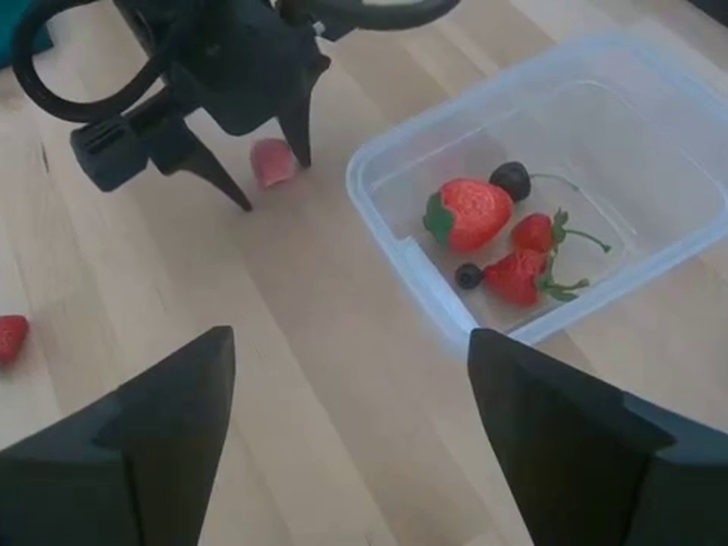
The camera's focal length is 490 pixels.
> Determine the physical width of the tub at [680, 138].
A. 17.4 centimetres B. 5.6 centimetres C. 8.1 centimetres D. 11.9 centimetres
A. 17.4 centimetres
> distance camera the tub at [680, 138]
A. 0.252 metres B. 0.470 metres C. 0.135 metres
A. 0.252 metres
